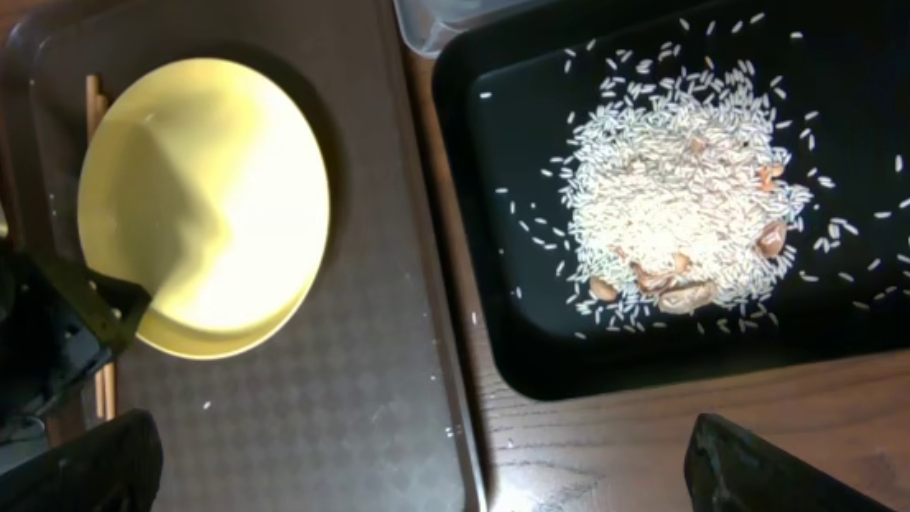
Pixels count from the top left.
(1) Estimate the sideways and vertical offset of the chopstick at (97, 102) from the gripper's line of sight. In cm, please. Round it.
Solution: 22 centimeters left / 2 centimeters up
(2) How far do I shift left or right to line up with the yellow plate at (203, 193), in cm? Round it.
Solution: 14 centimeters left
(3) need to line up on the black tray at (858, 69), how much each way
In cm, please. Round it.
Solution: 21 centimeters right / 5 centimeters up
(4) I need the approach-axis distance from the fingertips to the yellow plate. In cm, please. Round it.
Solution: 27 centimeters
(5) Say whether the arm needs to shift left or right to align with the brown tray at (316, 428).
Solution: left
